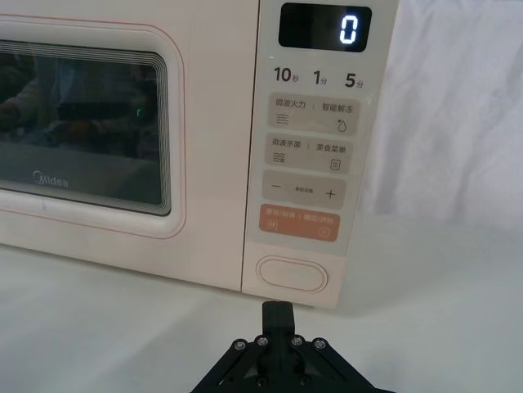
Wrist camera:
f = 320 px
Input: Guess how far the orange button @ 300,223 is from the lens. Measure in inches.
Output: roughly 9.5 inches
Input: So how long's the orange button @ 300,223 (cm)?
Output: roughly 5.9 centimeters
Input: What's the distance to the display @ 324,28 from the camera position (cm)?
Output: roughly 19.0 centimeters
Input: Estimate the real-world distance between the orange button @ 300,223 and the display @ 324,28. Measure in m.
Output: roughly 0.130 meters
